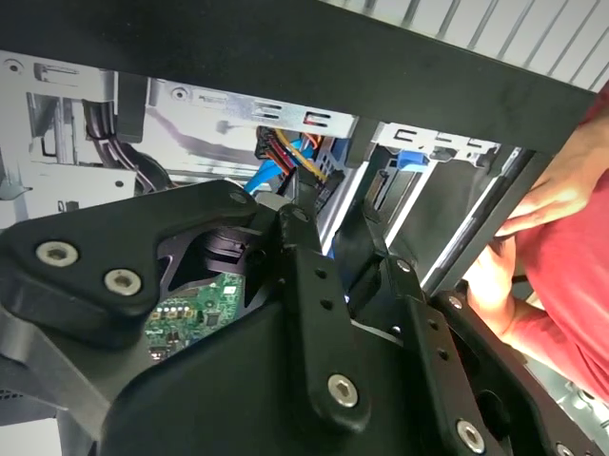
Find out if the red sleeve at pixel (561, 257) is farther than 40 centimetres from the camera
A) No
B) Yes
B)
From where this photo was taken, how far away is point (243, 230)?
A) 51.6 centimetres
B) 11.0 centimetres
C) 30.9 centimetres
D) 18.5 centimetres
B)
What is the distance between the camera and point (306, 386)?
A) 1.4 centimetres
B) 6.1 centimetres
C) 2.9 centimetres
B)
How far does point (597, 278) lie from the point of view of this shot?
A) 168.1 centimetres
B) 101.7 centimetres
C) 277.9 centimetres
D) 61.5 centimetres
D)
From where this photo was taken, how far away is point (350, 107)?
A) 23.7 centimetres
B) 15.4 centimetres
B)
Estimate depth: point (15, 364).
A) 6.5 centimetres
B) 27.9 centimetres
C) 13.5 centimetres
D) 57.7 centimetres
A)
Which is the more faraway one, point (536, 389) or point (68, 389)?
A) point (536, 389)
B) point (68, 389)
A)
